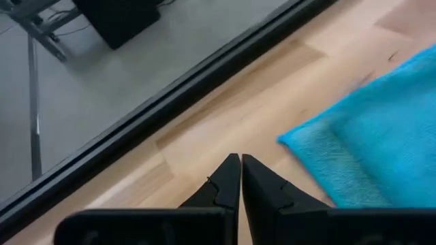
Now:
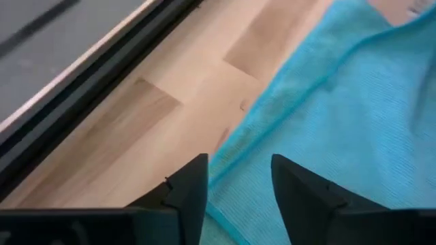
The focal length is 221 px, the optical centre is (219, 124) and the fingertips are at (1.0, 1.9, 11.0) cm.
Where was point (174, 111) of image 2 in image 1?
[319, 61]
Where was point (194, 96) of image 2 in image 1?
[340, 51]
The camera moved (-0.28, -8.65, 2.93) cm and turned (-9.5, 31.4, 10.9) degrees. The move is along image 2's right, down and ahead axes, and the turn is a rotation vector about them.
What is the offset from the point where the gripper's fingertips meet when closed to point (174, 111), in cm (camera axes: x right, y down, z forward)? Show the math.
In image 1: (319, 61)
Lens distortion: small
With the camera's turn undone = (319, 61) rotated by (9.5, -31.4, -10.9) degrees = (177, 18)
Shift in y = 18 - 111 = -93 px
Pixels from centre = 18 - 124 = -106 px
Depth = (focal length · move down - pixels from centre · move ahead) / shift = (221 · (-8.65) - (-106) · 2.93) / (-93) = (-1911.65 - (-310.58)) / (-93) = -1601.07 / (-93) = 17.2 cm
Right of the camera = (x - centre x) · depth / focal length = (174 - 219) · 17.2 / 221 = -3.5 cm
Down from the camera = (y - centre y) · depth / focal length = (111 - 124) · 17.2 / 221 = -1.0 cm
Offset = (right, down, depth) - fingertips = (-3.5, -1.0, 17.2) - (1.0, 1.9, 11.0) = (-4.5, -2.9, 6.2) cm
Between the fingers? no
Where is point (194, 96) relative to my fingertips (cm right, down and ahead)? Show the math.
In image 1: (340, 51)
Lens distortion: small
With the camera's turn undone = (340, 51) rotated by (9.5, -31.4, -10.9) degrees = (194, 8)
Shift in y = 8 - 96 = -88 px
Pixels from centre = 8 - 124 = -116 px
Depth = (focal length · move down - pixels from centre · move ahead) / shift = (221 · (-8.65) - (-116) · 2.93) / (-88) = (-1911.65 - (-339.88)) / (-88) = -1571.77 / (-88) = 17.9 cm
Right of the camera = (x - centre x) · depth / focal length = (194 - 219) · 17.9 / 221 = -2.0 cm
Down from the camera = (y - centre y) · depth / focal length = (96 - 124) · 17.9 / 221 = -2.3 cm
Offset = (right, down, depth) - fingertips = (-2.0, -2.3, 17.9) - (1.0, 1.9, 11.0) = (-3.0, -4.2, 6.9) cm
Between the fingers? no
